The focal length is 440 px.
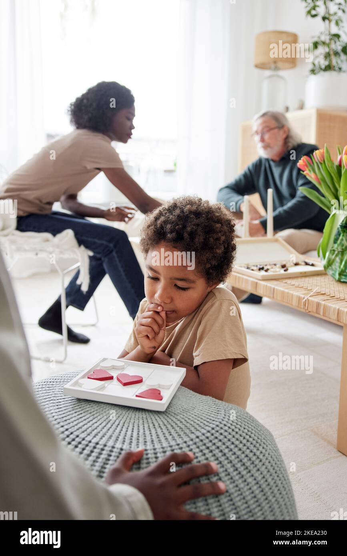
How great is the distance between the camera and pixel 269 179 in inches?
114

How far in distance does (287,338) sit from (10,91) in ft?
8.56

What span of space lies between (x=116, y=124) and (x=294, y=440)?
1481mm

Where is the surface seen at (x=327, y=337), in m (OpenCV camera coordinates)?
(0.76, 0.30, 2.20)

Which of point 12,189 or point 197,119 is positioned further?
point 197,119

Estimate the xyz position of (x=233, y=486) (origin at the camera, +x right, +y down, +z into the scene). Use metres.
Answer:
(0.08, 0.28, 0.58)

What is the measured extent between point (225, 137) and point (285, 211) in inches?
67.0

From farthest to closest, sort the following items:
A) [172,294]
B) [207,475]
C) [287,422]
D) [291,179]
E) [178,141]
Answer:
[178,141] > [291,179] > [287,422] > [172,294] > [207,475]

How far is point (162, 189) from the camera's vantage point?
151 inches

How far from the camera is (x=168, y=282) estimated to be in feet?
2.96

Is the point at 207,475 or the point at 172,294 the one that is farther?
the point at 172,294

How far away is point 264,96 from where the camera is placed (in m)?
3.71

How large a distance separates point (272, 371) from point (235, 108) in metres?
2.86

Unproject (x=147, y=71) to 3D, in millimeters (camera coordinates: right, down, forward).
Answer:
(-215, -1684, 3605)

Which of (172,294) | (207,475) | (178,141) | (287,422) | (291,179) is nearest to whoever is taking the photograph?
(207,475)

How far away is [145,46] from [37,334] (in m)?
2.58

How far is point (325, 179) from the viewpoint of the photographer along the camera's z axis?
4.74 ft

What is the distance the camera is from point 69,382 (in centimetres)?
79

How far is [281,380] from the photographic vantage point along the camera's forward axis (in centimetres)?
173

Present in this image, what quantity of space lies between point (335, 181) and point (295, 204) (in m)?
1.10

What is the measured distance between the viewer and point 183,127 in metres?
3.73

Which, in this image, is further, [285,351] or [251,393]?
[285,351]

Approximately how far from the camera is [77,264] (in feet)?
7.12
